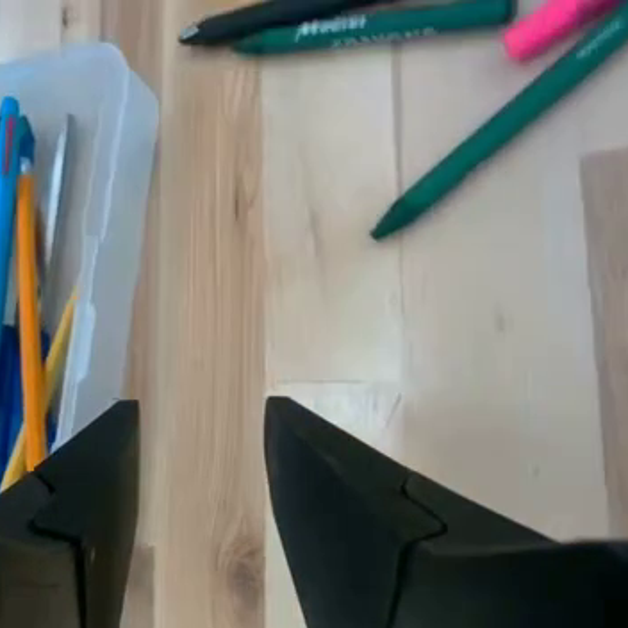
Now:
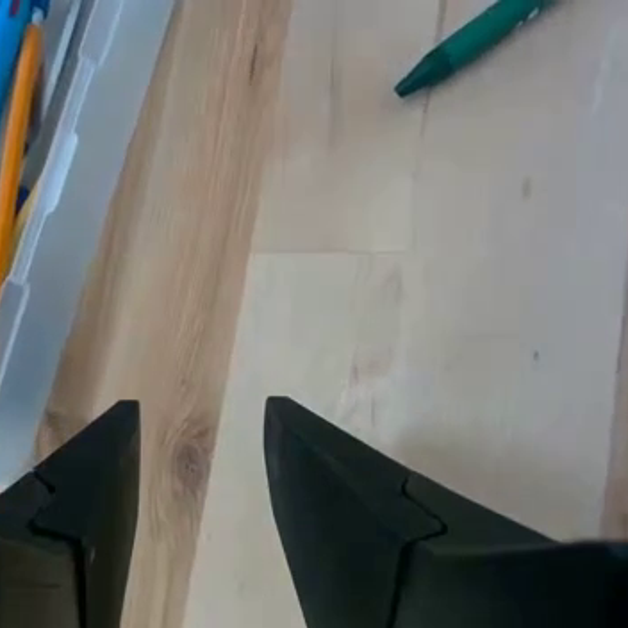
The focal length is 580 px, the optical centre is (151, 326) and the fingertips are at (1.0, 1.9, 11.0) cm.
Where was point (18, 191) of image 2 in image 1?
[41, 334]
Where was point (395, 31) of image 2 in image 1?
[360, 176]
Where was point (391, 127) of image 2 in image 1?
[371, 267]
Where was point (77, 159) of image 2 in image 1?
[97, 327]
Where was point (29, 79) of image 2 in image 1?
[30, 228]
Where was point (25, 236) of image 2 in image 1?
[64, 402]
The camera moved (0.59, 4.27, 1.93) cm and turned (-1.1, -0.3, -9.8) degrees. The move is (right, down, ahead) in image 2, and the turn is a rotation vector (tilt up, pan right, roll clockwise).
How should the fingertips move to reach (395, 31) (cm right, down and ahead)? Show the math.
In image 1: (360, 176)
Lens distortion: small
Without the rotation = (360, 176) rotated by (1.1, 0.3, 9.8) degrees = (388, 202)
Parallax in y = 202 − 31 = 171 px
Pixels from centre = 202 − 326 = -124 px
Depth = (focal length × move down − pixels from centre × move ahead) / parallax = (580 × 4.27 − (-124) × 1.93) / 171 = (2476.6 − (-239.32)) / 171 = 2715.92 / 171 = 15.9 cm
Right of the camera ≈ 6.8 cm
Down from the camera ≈ -8.2 cm
From the fingertips = (right, down, depth) − fingertips = (6.8, -8.2, 15.9) − (1.0, 1.9, 11.0) = (5.8, -10.1, 4.9) cm
If I closed now, would that point be between the fingertips? no
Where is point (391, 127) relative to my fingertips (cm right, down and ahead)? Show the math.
In image 1: (371, 267)
Lens distortion: small
Without the rotation = (371, 267) rotated by (1.1, 0.3, 9.8) degrees = (383, 294)
Parallax in y = 294 − 127 = 167 px
Pixels from centre = 294 − 326 = -32 px
Depth = (focal length × move down − pixels from centre × move ahead) / parallax = (580 × 4.27 − (-32) × 1.93) / 167 = (2476.6 − (-61.76)) / 167 = 2538.36 / 167 = 15.2 cm
Right of the camera = (x − centre x) × depth / focal length = (391 − 151) × 15.2 / 580 = 6.3 cm
Down from the camera = (y − centre y) × depth / focal length = (127 − 326) × 15.2 / 580 = -5.2 cm
From the fingertips = (right, down, depth) − fingertips = (6.3, -5.2, 15.2) − (1.0, 1.9, 11.0) = (5.3, -7.1, 4.2) cm
If I closed now, would that point be between the fingertips? no
